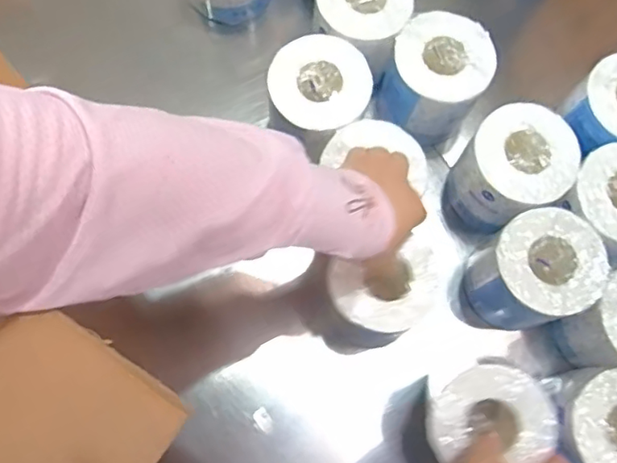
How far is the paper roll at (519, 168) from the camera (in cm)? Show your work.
Opposite edges: (552, 111), (471, 232)
True span: about 14.9 cm
Span in pixels = sqrt((552 - 471)^2 + (232 - 111)^2) = 146 px
Focal length: about 580 px
Depth = focal length * true span / span in pixels = 580 * 14.9 / 146 = 59.2 cm
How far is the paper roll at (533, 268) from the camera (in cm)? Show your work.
Opposite edges: (462, 271), (610, 270)
True span: about 14.4 cm
Span in pixels = sqrt((610 - 462)^2 + (271 - 270)^2) = 148 px
Depth = focal length * true span / span in pixels = 580 * 14.4 / 148 = 56.4 cm
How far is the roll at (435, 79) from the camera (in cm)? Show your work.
Opposite edges: (470, 18), (402, 128)
True span: about 13.8 cm
Span in pixels = sqrt((470 - 402)^2 + (128 - 18)^2) = 129 px
Depth = focal length * true span / span in pixels = 580 * 13.8 / 129 = 62.0 cm
